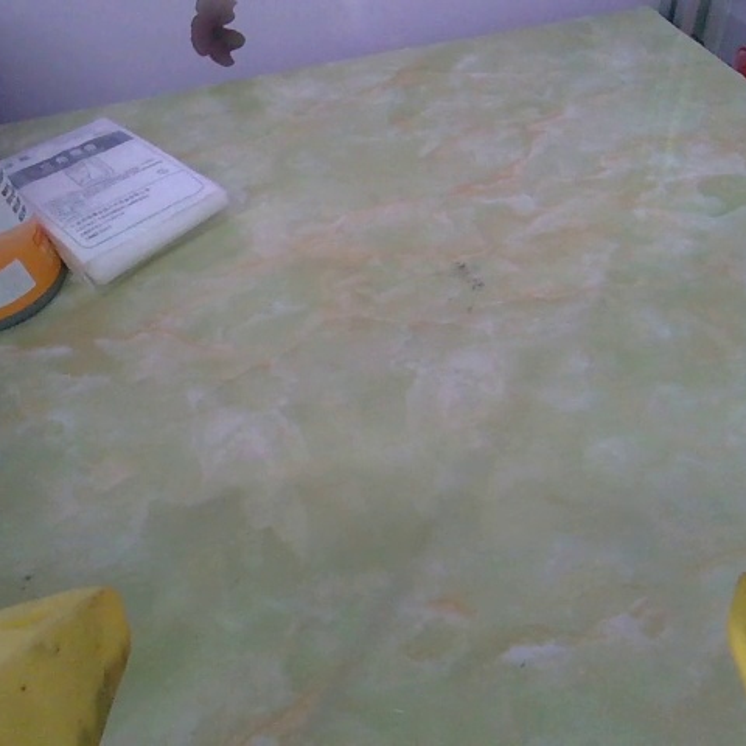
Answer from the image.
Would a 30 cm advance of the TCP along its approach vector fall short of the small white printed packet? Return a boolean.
false
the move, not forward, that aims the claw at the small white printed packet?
It needs 13.6 cm left and 3.4 cm up.
